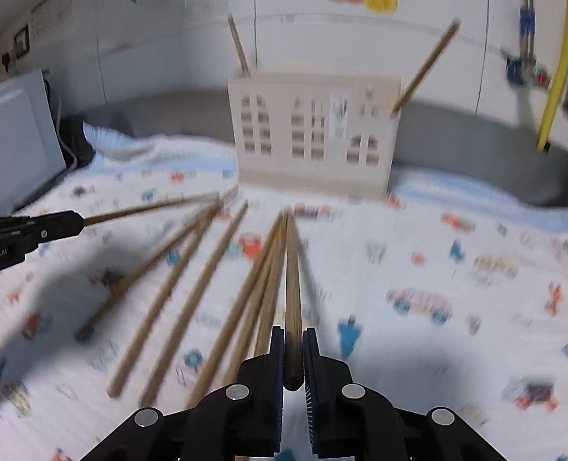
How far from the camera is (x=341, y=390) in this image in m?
0.070

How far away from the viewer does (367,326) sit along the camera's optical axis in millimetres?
196

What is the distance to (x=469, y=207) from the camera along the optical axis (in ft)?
1.091

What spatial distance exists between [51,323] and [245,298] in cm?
18.7

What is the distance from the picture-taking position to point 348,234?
28.5 centimetres

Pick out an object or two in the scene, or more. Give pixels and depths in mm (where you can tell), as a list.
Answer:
- white appliance [5,144]
- holder [314,135]: 307 mm

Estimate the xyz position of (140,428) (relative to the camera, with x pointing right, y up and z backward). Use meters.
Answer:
(-0.035, -0.047, -0.052)

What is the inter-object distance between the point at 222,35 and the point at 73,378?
467 mm

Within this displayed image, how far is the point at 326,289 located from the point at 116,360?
17.3cm

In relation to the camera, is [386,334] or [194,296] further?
[194,296]

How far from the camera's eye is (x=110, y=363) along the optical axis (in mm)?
171

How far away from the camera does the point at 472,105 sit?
337mm

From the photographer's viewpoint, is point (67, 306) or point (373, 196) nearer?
point (67, 306)

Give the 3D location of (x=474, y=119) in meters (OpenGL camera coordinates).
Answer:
(0.267, 0.167, -0.332)

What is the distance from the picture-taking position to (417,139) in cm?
37.8

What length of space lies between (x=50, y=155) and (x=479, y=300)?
0.731 metres

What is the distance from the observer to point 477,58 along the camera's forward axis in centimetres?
29.3

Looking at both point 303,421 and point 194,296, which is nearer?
point 303,421
